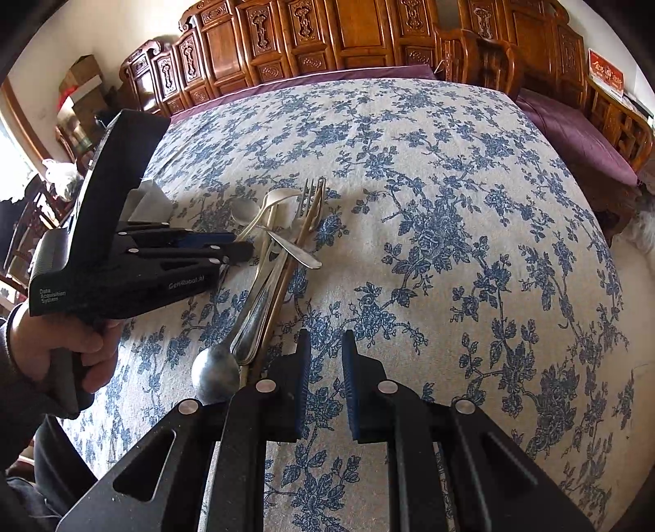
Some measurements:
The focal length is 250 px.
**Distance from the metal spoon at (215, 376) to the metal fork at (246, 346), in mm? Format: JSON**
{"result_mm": 33}

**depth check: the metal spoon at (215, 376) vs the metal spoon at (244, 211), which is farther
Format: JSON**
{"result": "metal spoon at (244, 211)"}

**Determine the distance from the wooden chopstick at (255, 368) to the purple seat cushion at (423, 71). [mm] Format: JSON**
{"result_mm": 1099}

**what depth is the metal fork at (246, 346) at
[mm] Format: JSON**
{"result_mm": 169}

